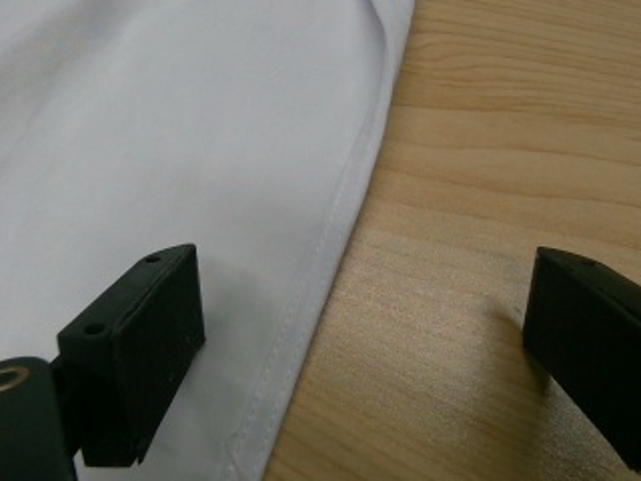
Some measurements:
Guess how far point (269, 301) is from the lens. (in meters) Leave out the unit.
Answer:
0.109
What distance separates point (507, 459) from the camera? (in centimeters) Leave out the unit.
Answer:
9.1
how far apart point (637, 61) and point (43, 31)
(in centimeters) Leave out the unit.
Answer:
21.0
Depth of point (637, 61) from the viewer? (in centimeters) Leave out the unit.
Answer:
15.0
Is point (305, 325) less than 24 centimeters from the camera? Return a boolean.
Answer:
True
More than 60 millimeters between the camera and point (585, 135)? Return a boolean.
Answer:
True
